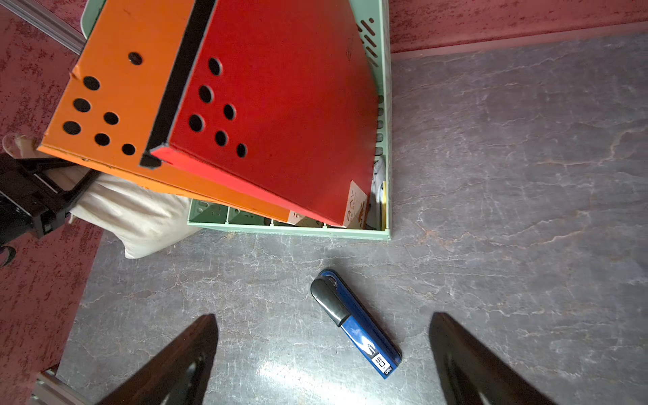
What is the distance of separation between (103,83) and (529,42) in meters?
0.542

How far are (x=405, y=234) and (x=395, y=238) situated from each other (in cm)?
1.7

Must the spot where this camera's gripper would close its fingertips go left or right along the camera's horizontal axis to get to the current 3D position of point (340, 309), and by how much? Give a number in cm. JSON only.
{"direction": "right", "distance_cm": 2.7}

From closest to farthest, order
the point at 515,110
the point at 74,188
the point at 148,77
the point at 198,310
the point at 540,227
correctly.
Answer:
the point at 148,77
the point at 74,188
the point at 540,227
the point at 515,110
the point at 198,310

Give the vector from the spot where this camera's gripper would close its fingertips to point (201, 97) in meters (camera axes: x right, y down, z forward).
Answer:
(-0.059, -0.097, 0.017)

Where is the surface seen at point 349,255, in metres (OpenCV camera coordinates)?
(0.049, 0.088, 0.371)

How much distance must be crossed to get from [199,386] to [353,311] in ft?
0.854

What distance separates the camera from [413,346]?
316 millimetres

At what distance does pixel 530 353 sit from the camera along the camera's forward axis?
0.277m

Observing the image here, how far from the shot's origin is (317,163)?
8.55 inches

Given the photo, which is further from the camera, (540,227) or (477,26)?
(477,26)

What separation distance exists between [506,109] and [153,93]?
1.476 feet

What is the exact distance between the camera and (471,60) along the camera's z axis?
379 millimetres

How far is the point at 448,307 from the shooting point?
0.313 metres

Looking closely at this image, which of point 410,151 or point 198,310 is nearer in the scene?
point 410,151

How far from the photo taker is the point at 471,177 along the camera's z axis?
34.1cm

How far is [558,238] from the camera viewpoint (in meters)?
0.293

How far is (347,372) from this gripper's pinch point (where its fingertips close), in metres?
0.307

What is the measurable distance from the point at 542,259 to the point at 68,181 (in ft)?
2.003

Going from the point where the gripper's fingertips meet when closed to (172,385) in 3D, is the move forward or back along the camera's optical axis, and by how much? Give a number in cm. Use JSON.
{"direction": "back", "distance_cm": 2.5}

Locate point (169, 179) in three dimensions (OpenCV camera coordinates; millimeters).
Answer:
(-126, -14, 191)

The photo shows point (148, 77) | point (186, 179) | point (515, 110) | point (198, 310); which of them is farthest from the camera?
point (198, 310)

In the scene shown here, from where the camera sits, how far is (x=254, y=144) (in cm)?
14.5

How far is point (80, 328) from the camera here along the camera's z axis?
20.61 inches

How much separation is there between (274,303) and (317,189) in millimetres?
258

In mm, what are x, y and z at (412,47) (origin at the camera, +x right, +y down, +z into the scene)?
(178, -270, 436)

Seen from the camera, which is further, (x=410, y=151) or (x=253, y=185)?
(x=410, y=151)
